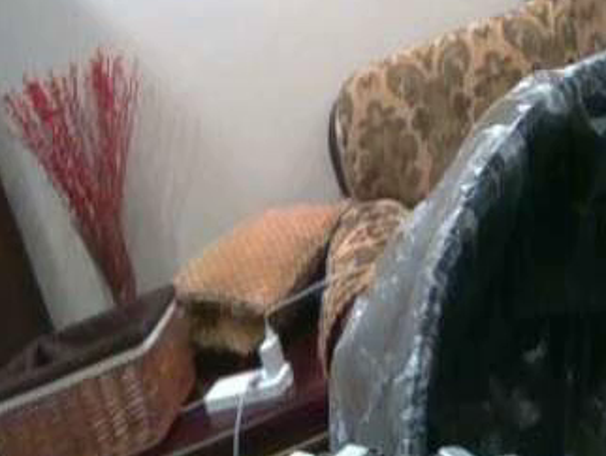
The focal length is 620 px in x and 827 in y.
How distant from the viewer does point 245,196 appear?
215.0 centimetres

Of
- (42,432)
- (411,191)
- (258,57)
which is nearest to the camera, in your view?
(42,432)

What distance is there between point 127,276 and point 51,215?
37.1cm

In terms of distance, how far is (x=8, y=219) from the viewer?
2167 millimetres

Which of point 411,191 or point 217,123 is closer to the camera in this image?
point 411,191

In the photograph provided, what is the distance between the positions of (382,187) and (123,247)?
0.857m

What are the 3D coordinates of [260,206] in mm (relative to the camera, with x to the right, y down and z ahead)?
(-141, -55, 2149)

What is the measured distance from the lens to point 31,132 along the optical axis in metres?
1.945

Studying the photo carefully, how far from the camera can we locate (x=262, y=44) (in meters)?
2.080

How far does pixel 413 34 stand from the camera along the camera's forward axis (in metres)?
2.045

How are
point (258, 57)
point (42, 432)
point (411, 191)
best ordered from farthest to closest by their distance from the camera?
point (258, 57), point (411, 191), point (42, 432)

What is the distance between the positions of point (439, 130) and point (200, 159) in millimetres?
832

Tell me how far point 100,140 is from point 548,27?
56.16 inches

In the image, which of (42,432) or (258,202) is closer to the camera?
(42,432)

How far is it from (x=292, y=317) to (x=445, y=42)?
2.566ft

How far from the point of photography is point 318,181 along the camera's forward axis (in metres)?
2.126

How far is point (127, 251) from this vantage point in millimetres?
2053

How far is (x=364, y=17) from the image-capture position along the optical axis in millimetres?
2049

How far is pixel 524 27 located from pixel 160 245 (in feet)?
4.318

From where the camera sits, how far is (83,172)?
199.5 cm

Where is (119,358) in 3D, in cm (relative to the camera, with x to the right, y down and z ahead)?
(-41.2, 22.3, 143.5)

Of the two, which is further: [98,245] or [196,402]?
[98,245]

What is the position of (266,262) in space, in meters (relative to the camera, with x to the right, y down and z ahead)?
(-0.096, 0.072, 1.697)
